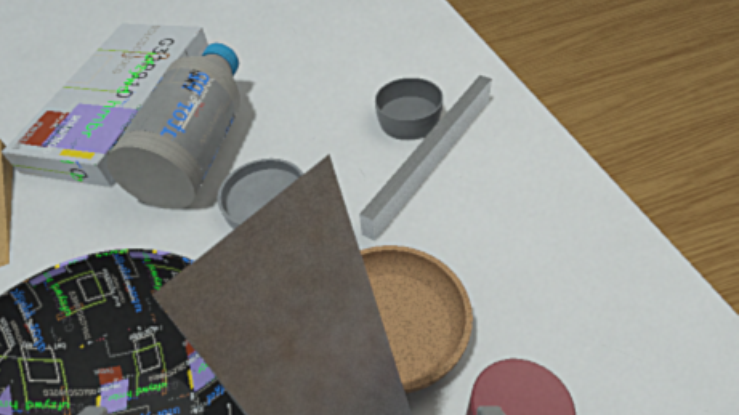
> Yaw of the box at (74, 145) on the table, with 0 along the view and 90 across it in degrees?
18
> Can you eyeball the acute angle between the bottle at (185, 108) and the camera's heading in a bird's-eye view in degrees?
14
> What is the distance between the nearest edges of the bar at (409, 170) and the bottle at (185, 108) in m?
0.113
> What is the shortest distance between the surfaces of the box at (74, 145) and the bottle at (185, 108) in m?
0.020
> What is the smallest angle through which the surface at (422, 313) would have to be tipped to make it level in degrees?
0
